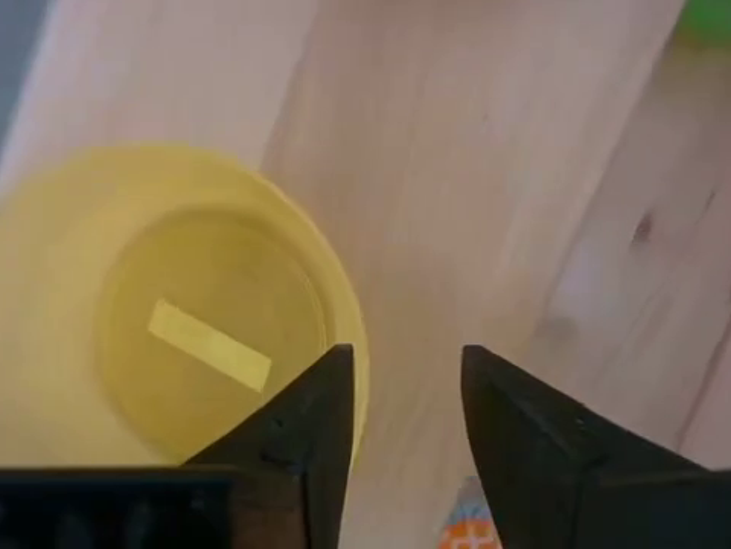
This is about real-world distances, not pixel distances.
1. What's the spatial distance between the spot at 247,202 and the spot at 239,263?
Approximately 21 mm
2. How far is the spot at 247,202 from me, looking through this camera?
Approximately 170 mm
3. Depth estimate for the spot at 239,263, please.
Approximately 173 mm
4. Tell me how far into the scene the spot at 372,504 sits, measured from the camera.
Approximately 173 mm
